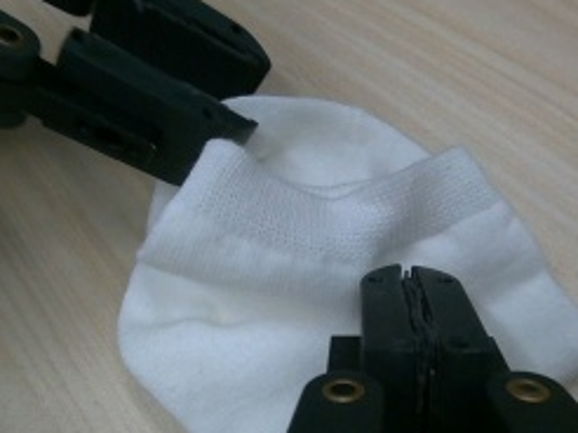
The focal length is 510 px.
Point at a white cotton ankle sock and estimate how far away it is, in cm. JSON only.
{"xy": [311, 205], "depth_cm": 9.0}
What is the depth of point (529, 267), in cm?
9.7
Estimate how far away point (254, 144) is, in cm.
11.5
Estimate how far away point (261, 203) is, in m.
0.087
